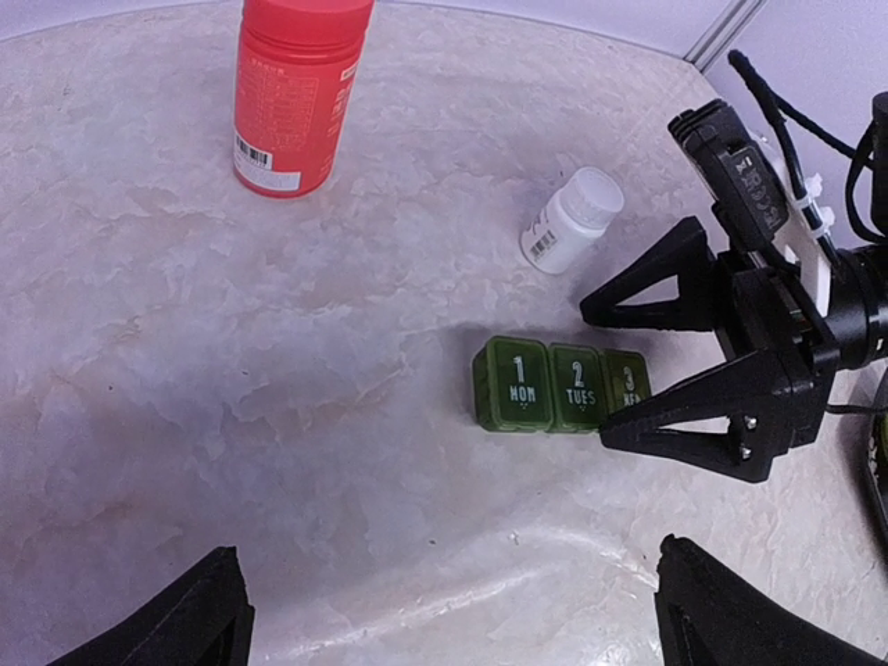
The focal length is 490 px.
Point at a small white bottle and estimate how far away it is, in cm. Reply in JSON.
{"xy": [577, 215], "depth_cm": 22.9}
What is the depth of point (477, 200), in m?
0.275
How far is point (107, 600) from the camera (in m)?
0.130
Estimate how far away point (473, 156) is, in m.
0.293
